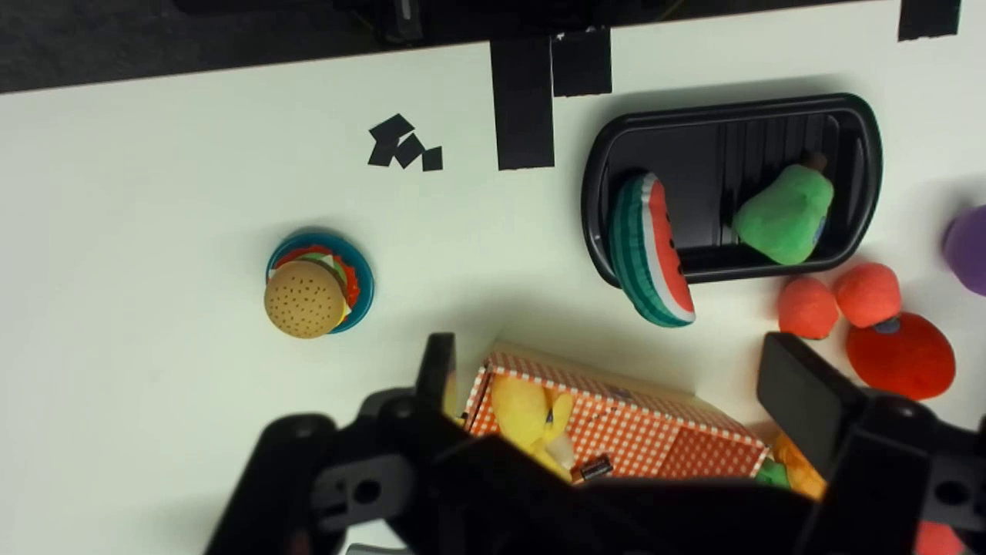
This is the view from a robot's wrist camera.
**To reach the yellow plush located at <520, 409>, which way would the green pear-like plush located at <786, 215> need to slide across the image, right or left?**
Left.

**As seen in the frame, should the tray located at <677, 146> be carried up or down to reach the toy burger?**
Down.

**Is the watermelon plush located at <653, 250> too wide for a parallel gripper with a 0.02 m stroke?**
Yes.

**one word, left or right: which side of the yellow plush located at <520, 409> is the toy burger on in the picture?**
Left.

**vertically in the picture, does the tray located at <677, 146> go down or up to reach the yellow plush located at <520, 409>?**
Down.

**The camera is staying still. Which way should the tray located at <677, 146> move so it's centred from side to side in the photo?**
Left.

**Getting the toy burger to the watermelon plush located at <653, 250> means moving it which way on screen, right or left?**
Right.

